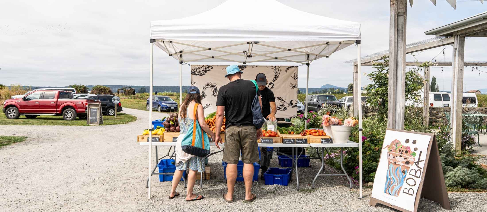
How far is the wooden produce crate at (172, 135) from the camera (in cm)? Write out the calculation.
Edge pixels: (163, 133), (179, 134)
Real span: about 24.3 cm
Span in the image = sqrt((179 - 163)^2 + (134 - 133)^2) = 16 px
Focal length: about 310 px
Distance from the camera = focal length * real span / span in the image = 310 * 24.3 / 16 = 470.8 cm
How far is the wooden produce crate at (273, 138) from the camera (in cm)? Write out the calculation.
Edge pixels: (257, 140), (281, 140)
Real span: about 36.1 cm
Span in the image = 281 - 257 = 24 px
Distance from the camera = focal length * real span / span in the image = 310 * 36.1 / 24 = 466.3 cm
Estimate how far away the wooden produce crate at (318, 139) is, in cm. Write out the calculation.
Edge pixels: (307, 138), (330, 138)
Real span: about 34.8 cm
Span in the image = 330 - 307 = 23 px
Distance from the camera = focal length * real span / span in the image = 310 * 34.8 / 23 = 469.0 cm
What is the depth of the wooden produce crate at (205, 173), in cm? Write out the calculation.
Edge pixels: (196, 172), (210, 172)
Real span: about 23.9 cm
Span in the image = 210 - 196 = 14 px
Distance from the camera = focal length * real span / span in the image = 310 * 23.9 / 14 = 529.2 cm
